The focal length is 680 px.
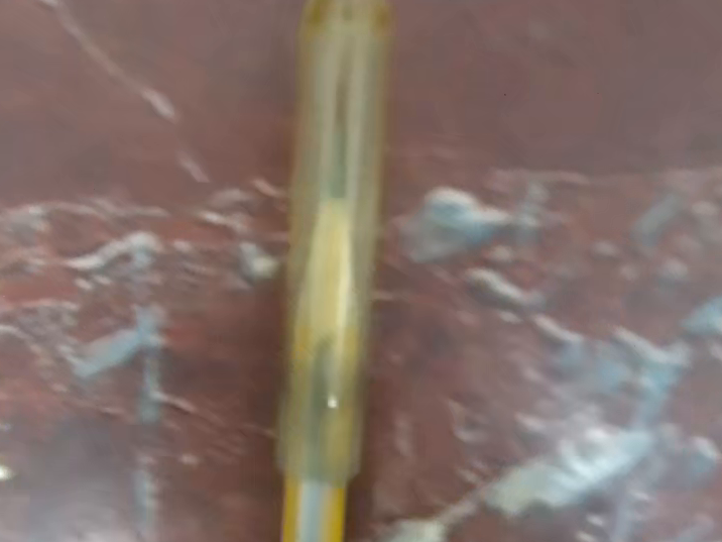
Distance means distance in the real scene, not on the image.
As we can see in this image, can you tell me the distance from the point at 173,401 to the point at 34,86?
37 mm

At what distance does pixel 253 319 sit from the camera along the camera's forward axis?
8.1 centimetres

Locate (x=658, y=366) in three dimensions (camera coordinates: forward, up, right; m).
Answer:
(0.085, -0.011, 0.034)

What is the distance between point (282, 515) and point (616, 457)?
0.041 meters

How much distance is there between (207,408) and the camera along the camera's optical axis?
8.2 cm

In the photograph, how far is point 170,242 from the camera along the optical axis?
7.9 cm

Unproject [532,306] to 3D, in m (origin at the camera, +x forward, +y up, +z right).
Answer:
(0.083, -0.004, 0.019)

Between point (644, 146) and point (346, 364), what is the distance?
39 mm

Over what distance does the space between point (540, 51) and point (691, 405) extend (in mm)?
42

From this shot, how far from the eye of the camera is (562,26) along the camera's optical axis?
8.0 cm

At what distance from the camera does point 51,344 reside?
0.079 meters

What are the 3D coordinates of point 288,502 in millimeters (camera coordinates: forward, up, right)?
(82, -27, -9)

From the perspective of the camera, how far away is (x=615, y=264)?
0.273 ft

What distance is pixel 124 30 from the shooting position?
0.249 feet

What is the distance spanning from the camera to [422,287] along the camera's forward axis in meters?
0.082

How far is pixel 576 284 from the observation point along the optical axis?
0.083 metres

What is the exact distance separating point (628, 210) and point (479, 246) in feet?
0.054
